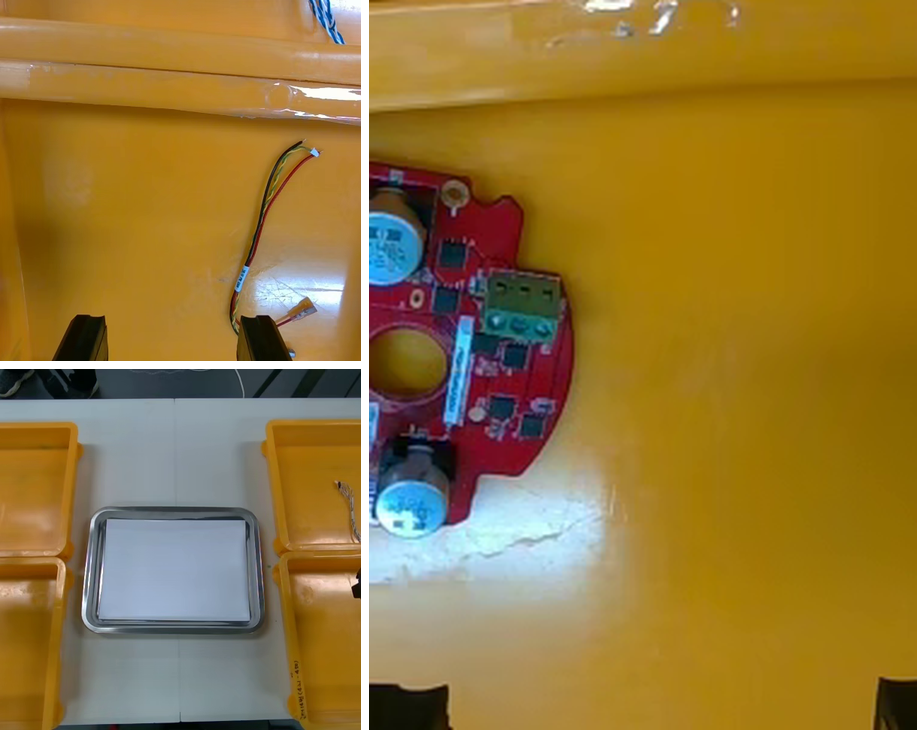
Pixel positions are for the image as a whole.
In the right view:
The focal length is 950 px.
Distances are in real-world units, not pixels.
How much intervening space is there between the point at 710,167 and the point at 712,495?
0.277ft

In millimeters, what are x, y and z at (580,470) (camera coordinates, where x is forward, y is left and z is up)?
(237, 15, -25)

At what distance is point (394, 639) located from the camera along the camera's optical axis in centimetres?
26.5

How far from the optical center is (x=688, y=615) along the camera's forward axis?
0.258 meters

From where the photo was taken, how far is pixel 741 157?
0.198 metres

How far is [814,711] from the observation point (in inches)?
10.77

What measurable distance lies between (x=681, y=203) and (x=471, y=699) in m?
0.157

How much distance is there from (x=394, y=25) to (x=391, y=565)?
0.535 ft

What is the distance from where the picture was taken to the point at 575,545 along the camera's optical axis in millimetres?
248

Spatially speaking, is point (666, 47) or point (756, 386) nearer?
point (666, 47)

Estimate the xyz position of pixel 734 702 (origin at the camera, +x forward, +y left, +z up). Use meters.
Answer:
(0.272, -0.026, -0.093)

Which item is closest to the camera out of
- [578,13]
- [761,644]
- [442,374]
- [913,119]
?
[578,13]

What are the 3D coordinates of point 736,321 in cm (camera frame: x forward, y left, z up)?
(21.6, -2.2, 1.0)

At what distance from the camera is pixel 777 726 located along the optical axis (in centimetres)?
27.7

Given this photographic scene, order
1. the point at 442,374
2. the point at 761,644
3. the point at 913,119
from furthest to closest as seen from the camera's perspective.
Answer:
the point at 761,644 > the point at 442,374 > the point at 913,119

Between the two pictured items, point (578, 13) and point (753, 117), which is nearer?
point (578, 13)

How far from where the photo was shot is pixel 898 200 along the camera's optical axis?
0.201 meters

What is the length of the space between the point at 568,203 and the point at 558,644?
0.411 ft

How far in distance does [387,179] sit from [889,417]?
12.7 centimetres

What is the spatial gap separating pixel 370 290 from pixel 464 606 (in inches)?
3.82

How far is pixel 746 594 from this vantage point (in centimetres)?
25.4

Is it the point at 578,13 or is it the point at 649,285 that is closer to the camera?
the point at 578,13

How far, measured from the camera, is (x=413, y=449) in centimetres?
22.1
